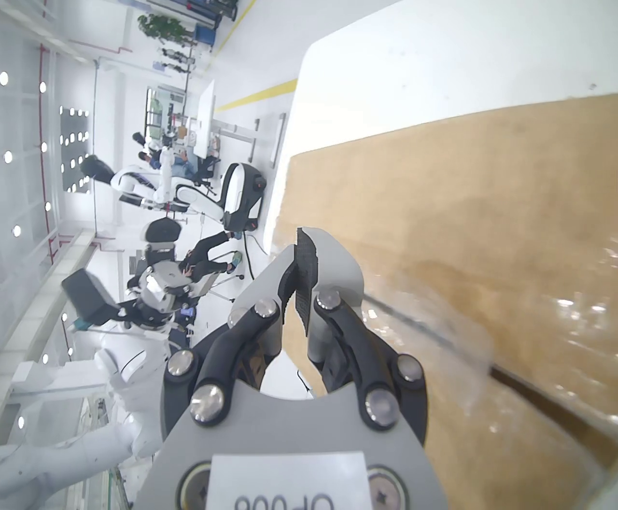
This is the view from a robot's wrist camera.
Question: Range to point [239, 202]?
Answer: Close to 214 centimetres.

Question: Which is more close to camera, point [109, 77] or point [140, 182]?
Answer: It's point [140, 182].

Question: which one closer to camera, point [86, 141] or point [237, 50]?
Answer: Point [237, 50] is nearer.

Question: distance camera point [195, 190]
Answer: About 213 centimetres from the camera.

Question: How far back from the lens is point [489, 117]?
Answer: Its depth is about 11 centimetres.

